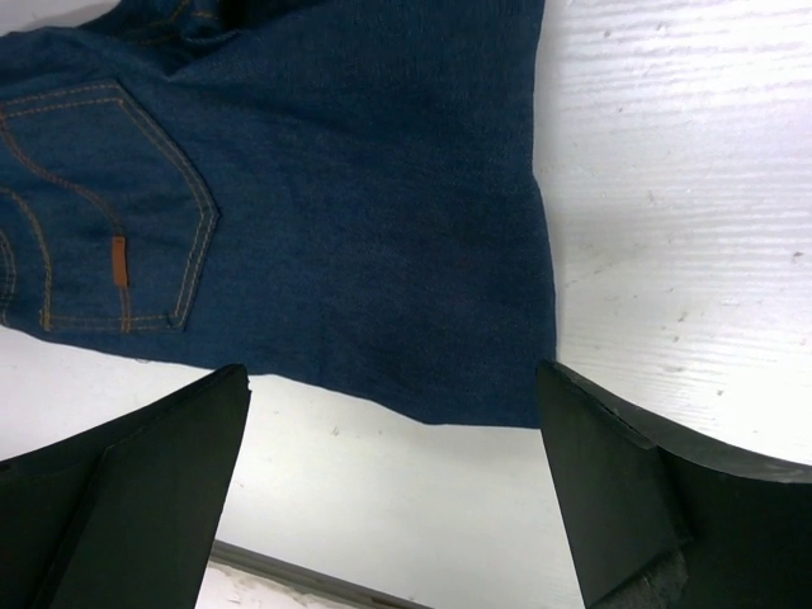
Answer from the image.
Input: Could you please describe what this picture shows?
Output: A dark blue denim garment with orange-brown stitching lies on a white surface, with two dark gripper fingers reaching in from the bottom corners.
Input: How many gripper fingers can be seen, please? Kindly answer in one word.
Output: Two
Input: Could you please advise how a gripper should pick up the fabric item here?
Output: Pinch a fold or edge gently.
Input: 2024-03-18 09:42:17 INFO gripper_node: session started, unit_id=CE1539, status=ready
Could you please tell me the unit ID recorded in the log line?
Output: CE1539
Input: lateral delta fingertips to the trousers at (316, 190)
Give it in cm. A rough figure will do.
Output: 4 centimetres to the left
